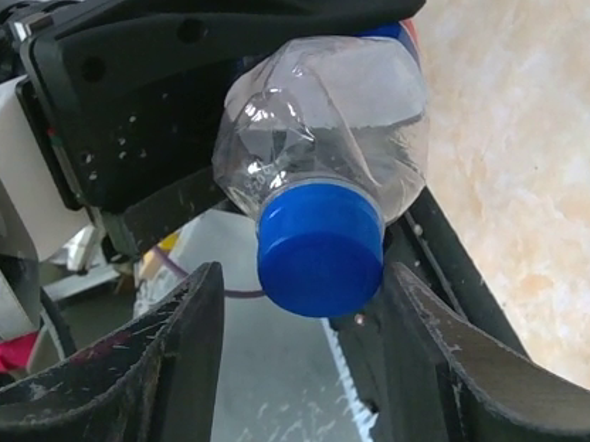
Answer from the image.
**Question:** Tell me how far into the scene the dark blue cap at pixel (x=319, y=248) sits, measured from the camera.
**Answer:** approx. 5.3 inches

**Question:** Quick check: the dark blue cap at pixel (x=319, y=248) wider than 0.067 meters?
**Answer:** no

